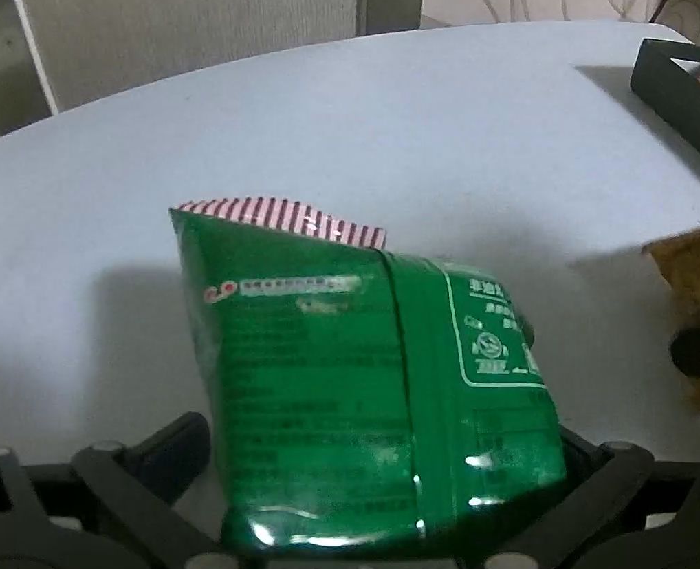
depth check: the point at x=630, y=91 vs the point at x=440, y=227, which is farther
A) the point at x=440, y=227
B) the point at x=630, y=91
B)
Guess how far the point at x=396, y=400 is from the lens.
A) 9 centimeters
B) 33 centimeters
C) 65 centimeters
D) 17 centimeters
A)
Tell me which of the point at x=23, y=10 and the point at x=442, y=470 sits nearer to the lens.
A) the point at x=442, y=470
B) the point at x=23, y=10
A)
What depth would a depth sensor at the camera report for the point at x=249, y=310?
A) 34 centimeters
B) 5 centimeters
C) 18 centimeters
D) 9 centimeters
D)
